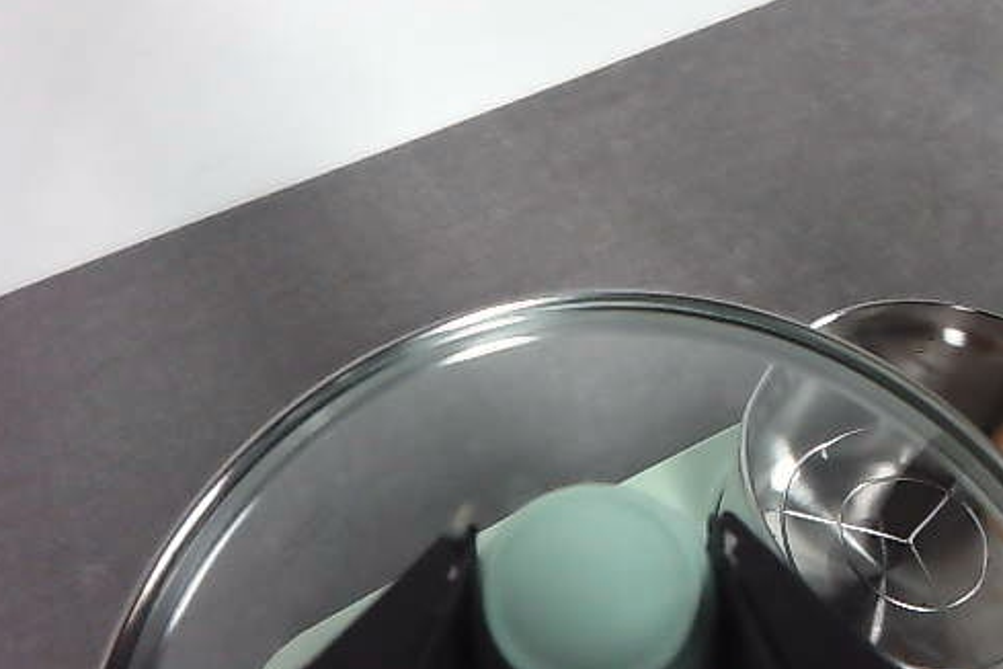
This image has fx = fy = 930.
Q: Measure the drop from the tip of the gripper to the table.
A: The drop is 32.4 cm.
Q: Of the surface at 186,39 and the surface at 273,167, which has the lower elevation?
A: It's the surface at 273,167.
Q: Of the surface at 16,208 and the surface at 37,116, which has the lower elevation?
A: The surface at 16,208 is lower.
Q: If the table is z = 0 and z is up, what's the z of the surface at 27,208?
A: It's 5.2 cm up.
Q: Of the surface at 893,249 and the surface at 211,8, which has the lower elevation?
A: The surface at 893,249 is lower.
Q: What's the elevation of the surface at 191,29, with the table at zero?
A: Its height is 12.7 cm.
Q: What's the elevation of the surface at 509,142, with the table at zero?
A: It's 0.0 cm up.
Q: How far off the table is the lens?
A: The camera is at 44.0 cm.
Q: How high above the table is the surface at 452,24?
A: It's 7.7 cm up.
